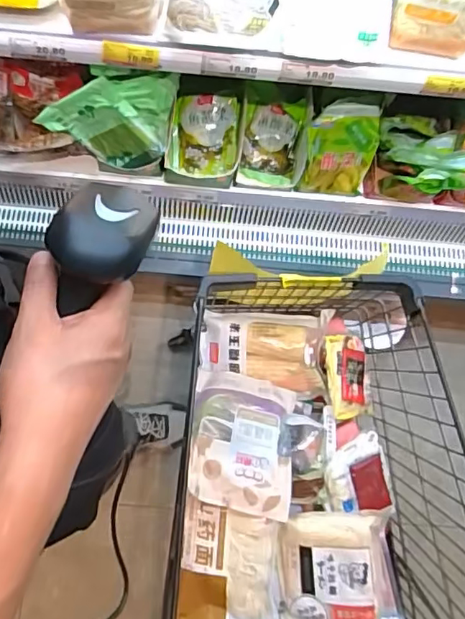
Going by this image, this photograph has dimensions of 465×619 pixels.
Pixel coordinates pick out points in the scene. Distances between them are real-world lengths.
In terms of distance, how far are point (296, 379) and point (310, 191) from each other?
38.9 cm

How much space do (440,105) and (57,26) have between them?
0.745 m

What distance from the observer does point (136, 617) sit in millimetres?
1355

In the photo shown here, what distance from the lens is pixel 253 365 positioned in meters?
0.933

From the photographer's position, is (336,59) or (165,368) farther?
(165,368)

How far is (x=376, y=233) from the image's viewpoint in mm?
1189

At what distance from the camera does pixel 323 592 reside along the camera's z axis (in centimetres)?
91.1

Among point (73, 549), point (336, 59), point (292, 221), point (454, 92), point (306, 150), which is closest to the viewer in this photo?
point (336, 59)

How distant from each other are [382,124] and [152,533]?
1.090 metres

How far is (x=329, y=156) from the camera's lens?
3.281ft

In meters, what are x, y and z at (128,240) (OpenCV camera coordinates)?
(-0.072, -0.049, 0.353)

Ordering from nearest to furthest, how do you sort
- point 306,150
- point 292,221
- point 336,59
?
point 336,59 → point 306,150 → point 292,221

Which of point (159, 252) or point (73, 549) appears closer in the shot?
point (159, 252)

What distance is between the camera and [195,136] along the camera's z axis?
981 millimetres

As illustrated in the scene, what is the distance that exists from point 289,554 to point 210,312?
39.0 cm

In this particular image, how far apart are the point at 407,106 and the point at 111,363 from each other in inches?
36.23

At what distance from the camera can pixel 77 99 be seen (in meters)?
0.833

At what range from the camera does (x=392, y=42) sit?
0.799 meters

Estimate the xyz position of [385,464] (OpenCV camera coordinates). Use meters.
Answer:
(0.247, 0.243, 0.943)

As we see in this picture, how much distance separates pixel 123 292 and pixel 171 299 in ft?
3.533

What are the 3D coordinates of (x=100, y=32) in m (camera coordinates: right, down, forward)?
(-0.203, -0.428, 0.740)

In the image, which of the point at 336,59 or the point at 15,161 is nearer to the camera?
the point at 336,59

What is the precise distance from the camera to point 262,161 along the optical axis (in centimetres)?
106.2
